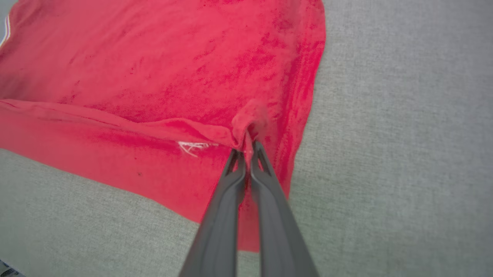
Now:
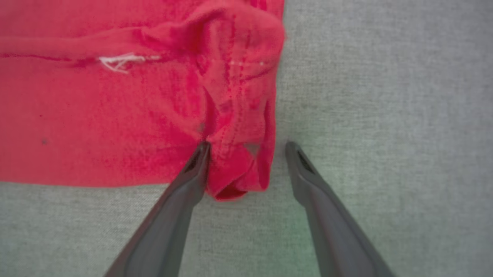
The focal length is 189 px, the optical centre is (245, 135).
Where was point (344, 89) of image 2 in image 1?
[349, 170]
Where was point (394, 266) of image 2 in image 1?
out of view
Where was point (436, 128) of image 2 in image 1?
[424, 211]
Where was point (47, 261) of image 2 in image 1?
[125, 249]
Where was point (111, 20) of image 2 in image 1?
[206, 105]
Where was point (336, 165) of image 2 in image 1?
[338, 224]
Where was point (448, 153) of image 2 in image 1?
[435, 234]
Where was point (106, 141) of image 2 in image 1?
[188, 176]
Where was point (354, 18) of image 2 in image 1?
[361, 122]
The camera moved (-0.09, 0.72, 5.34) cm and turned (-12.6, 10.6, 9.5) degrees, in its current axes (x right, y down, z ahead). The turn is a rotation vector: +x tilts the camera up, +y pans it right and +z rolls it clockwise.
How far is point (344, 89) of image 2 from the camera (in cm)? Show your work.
Match in image 1: (349, 170)
Lens distortion: small
Without the rotation = (349, 170) rotated by (12.6, -10.6, -9.5) degrees = (307, 114)
Shift in x = 307 - 344 = -37 px
Pixels from centre = 307 - 245 = 62 px
Depth = (focal length · move right - pixels from centre · move ahead) / shift = (189 · (-0.09) - 62 · 5.34) / (-37) = (-17.01 - 331.08) / (-37) = -348.09 / (-37) = 9.4 cm
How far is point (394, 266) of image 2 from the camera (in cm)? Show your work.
Match in image 1: out of view, so can't triangulate
Depth by eye ≈ 10.0 cm
